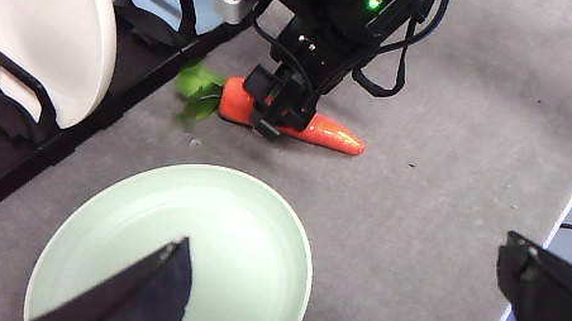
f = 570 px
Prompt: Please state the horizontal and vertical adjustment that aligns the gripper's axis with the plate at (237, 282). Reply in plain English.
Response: 0.084 meters to the left and 0.185 meters down, then it's aligned.

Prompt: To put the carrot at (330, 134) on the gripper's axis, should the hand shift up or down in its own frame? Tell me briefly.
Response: Move the gripper down.

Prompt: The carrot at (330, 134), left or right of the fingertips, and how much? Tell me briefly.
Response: About 0.015 meters to the left, I think.

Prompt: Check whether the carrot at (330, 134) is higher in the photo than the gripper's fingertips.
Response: Yes.

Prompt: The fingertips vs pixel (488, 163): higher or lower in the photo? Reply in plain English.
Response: The fingertips are lower in the photo.

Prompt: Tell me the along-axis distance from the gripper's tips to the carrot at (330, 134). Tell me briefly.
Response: About 0.366 meters.

